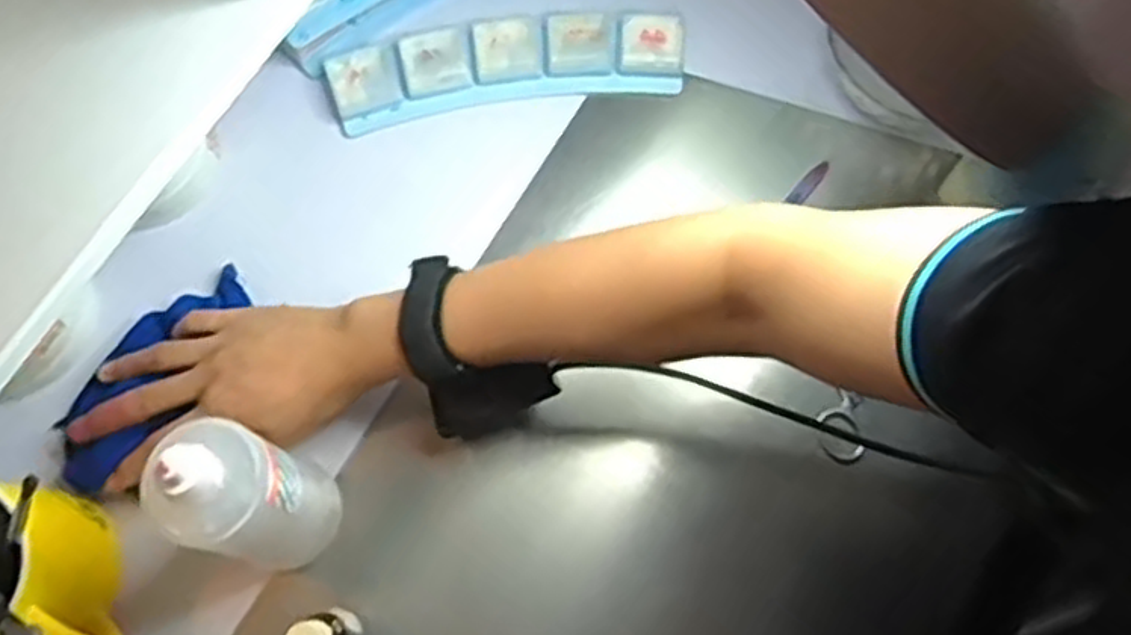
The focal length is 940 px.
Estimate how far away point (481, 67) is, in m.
0.602
